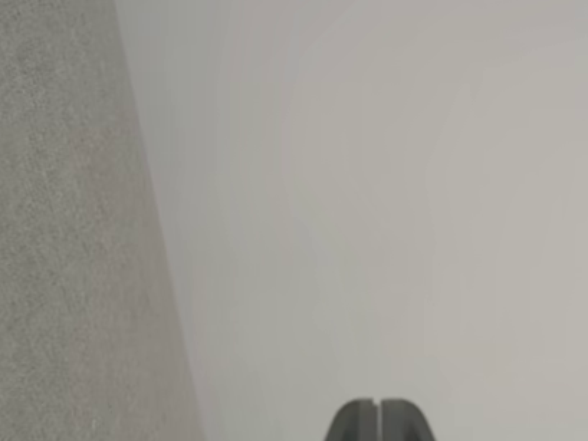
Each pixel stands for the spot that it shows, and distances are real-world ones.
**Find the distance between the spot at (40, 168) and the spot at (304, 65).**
10.7 inches

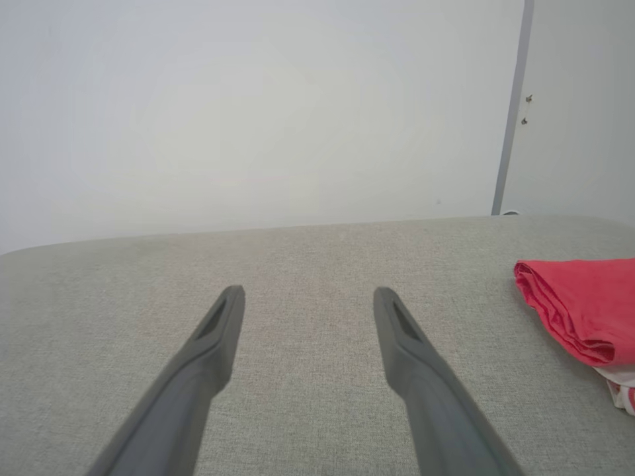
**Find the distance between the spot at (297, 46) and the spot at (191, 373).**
22.7 inches

